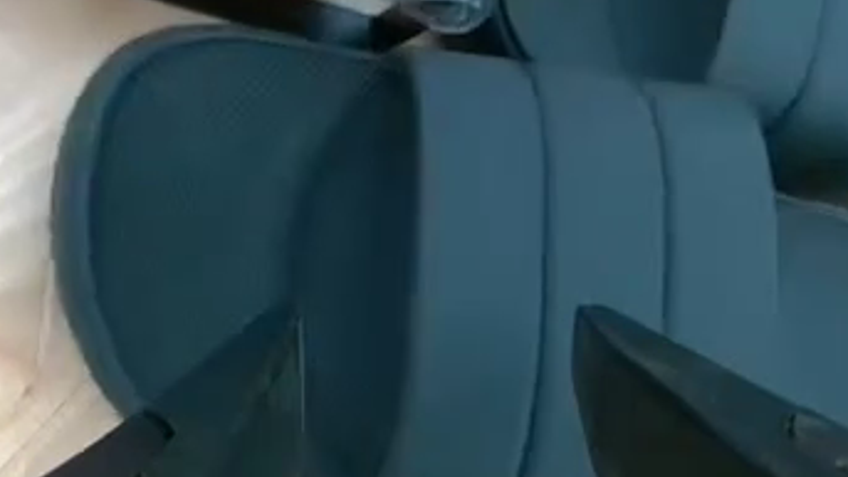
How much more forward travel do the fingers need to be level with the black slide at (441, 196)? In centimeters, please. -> 2.8
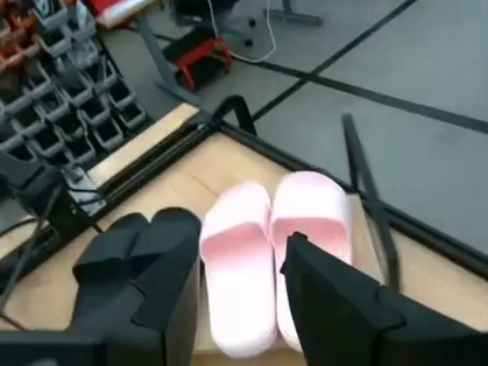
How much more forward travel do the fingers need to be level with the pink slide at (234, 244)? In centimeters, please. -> 34.2
